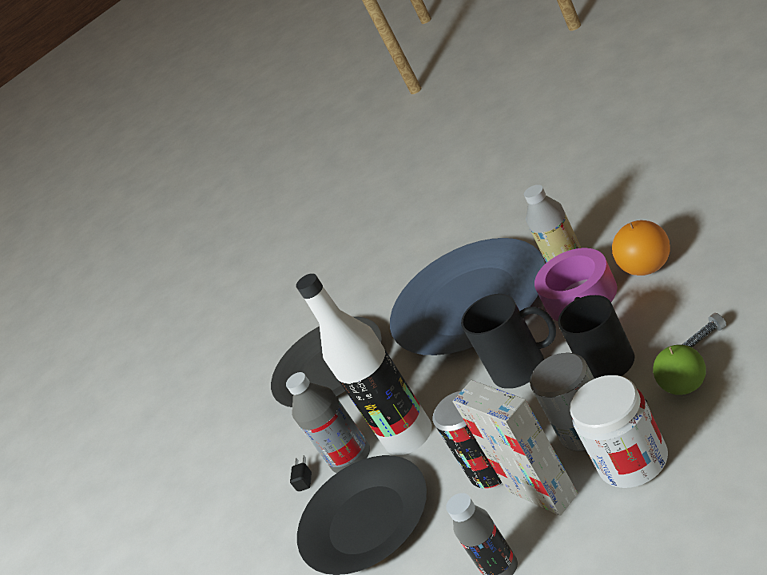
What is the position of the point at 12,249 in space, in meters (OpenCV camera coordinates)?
(-1.003, -0.103, 2.786)

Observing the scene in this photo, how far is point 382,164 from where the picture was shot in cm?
215.5

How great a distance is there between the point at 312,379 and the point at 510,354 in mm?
398

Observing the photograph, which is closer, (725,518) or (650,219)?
(725,518)

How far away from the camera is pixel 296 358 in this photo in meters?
1.732

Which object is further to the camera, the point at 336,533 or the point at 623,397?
the point at 336,533

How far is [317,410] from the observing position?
4.634ft

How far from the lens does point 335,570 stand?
1.315 m

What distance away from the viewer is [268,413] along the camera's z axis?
65.86 inches

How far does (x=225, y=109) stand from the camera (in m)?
2.841

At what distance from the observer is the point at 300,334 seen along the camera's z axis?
71.10 inches

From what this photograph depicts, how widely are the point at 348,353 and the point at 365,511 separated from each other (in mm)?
222

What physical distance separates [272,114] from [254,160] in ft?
0.734

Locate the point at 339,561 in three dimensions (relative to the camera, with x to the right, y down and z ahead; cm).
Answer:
(-5.7, 35.5, 133.4)

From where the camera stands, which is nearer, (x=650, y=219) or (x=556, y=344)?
(x=556, y=344)

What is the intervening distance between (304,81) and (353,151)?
0.537 metres

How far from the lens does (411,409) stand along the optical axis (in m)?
1.422
